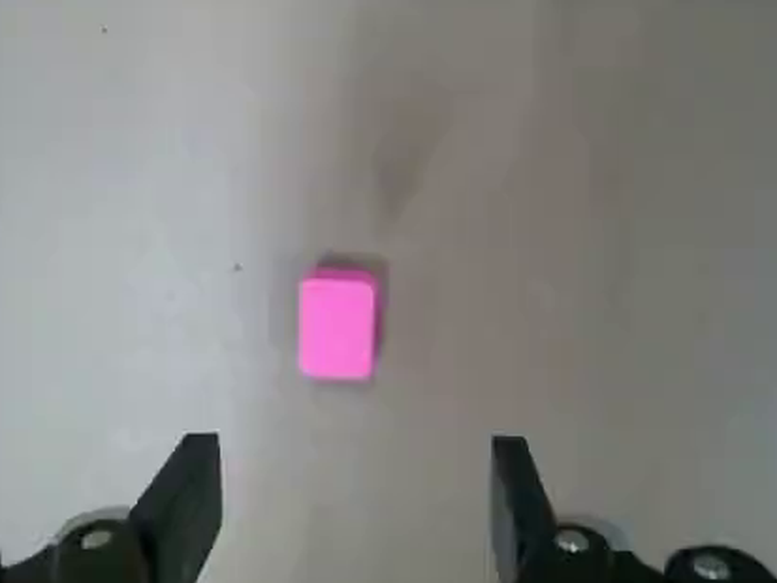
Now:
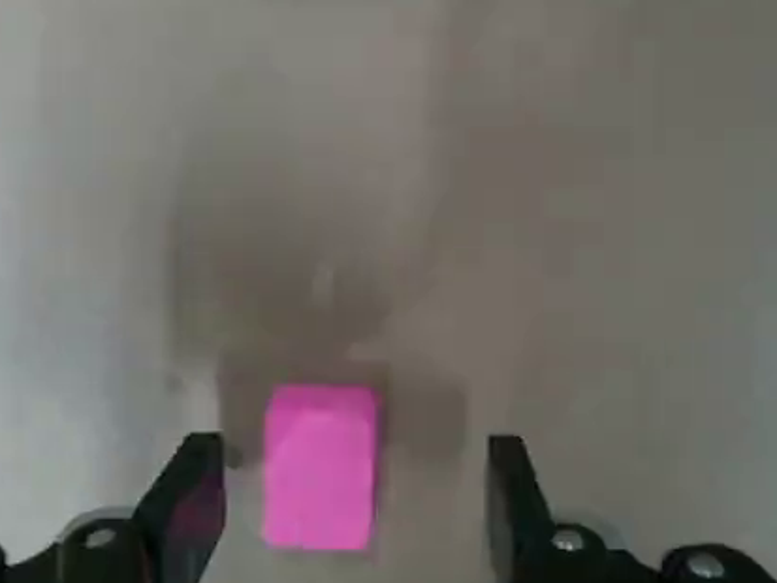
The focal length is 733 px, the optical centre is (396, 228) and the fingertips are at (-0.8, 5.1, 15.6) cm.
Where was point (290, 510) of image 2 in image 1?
[314, 352]
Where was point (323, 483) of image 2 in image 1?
[337, 335]
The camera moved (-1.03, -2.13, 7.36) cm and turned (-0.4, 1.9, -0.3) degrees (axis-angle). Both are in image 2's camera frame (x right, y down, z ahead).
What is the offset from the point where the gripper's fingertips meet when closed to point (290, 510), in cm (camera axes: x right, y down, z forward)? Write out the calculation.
In image 1: (314, 352)
Lens distortion: small
Corrected for the turn = (314, 352) rotated by (0.4, -1.9, 0.3) degrees = (289, 347)
Parallax in y = 347 - 510 = -163 px
Pixels from centre = 347 - 228 = 119 px
Depth = (focal length × move down - pixels from centre × move ahead) / parallax = (733 × (-2.13) - 119 × 7.36) / (-163) = (-1561.29 - 875.84) / (-163) = -2437.13 / (-163) = 15.0 cm
Right of the camera = (x - centre x) × depth / focal length = (290 - 396) × 15.0 / 733 = -2.2 cm
Down from the camera = (y - centre y) × depth / focal length = (510 - 228) × 15.0 / 733 = 5.8 cm
Offset = (right, down, depth) - fingertips = (-2.2, 5.8, 15.0) - (-0.8, 5.1, 15.6) = (-1.4, 0.7, -0.6) cm
Between the fingers? yes
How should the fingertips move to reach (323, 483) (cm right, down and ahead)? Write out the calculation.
In image 1: (337, 335)
Lens distortion: small
Corrected for the turn = (337, 335) rotated by (0.4, -1.9, 0.3) degrees = (312, 330)
Parallax in y = 330 - 483 = -153 px
Pixels from centre = 330 - 228 = 102 px
Depth = (focal length × move down - pixels from centre × move ahead) / parallax = (733 × (-2.13) - 102 × 7.36) / (-153) = (-1561.29 - 750.72) / (-153) = -2312.01 / (-153) = 15.1 cm
Right of the camera = (x - centre x) × depth / focal length = (323 - 396) × 15.1 / 733 = -1.5 cm
Down from the camera = (y - centre y) × depth / focal length = (483 - 228) × 15.1 / 733 = 5.3 cm
Offset = (right, down, depth) - fingertips = (-1.5, 5.3, 15.1) - (-0.8, 5.1, 15.6) = (-0.7, 0.2, -0.5) cm
Between the fingers? yes
